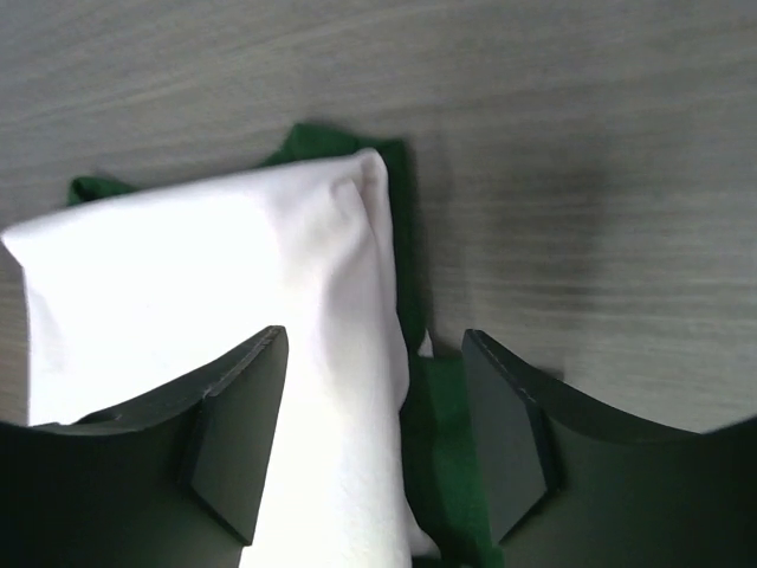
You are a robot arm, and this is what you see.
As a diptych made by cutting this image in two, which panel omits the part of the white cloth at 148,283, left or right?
right

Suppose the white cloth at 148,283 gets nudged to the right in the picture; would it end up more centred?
yes

